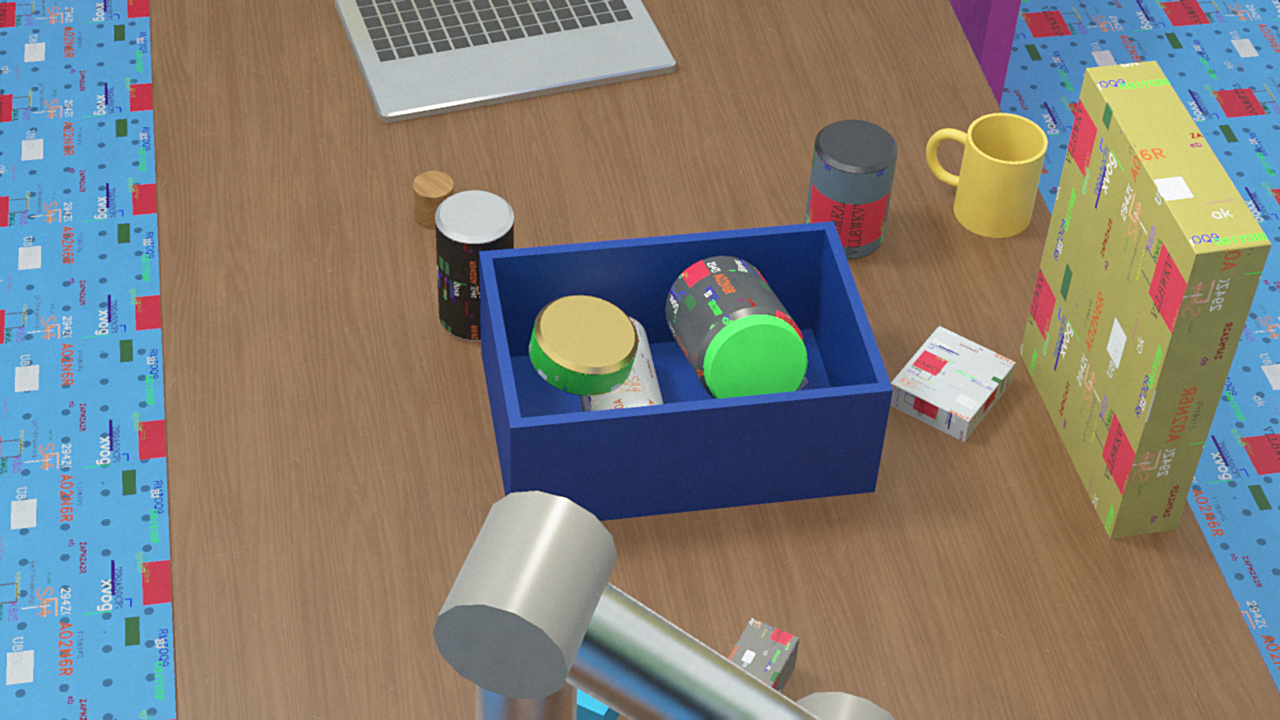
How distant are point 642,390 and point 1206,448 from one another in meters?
1.429

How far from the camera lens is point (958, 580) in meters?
1.686

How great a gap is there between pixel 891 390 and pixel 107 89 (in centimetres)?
205.8

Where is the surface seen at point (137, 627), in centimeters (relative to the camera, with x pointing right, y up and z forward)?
(-62.1, -33.1, 263.9)

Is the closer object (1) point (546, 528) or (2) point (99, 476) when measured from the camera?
(1) point (546, 528)

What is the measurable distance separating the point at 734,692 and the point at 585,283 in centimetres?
60.5

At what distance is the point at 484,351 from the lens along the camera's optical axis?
5.915 feet

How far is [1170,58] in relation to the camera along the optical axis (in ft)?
11.641

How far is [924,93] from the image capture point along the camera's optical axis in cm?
212.4

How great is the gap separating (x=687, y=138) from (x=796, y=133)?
0.107 meters

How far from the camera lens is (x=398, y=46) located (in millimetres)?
2124

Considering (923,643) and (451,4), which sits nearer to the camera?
(923,643)

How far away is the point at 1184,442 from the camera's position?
1652 mm

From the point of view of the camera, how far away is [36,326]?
3002 millimetres

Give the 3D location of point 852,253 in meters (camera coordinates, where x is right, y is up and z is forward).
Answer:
(0.193, 0.097, 1.936)

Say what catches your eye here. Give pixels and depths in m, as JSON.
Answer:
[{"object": "can", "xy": [583, 345], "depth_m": 1.699}]

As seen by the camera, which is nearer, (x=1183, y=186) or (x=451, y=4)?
(x=1183, y=186)

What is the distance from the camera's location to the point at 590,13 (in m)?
2.175
